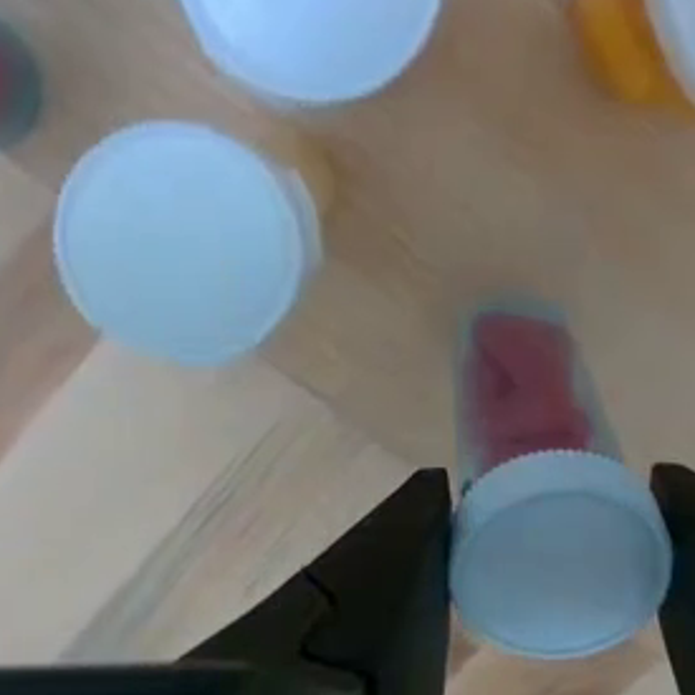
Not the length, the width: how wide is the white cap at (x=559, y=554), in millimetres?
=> 24 millimetres.
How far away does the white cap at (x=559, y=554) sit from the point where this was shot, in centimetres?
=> 9.0 centimetres.
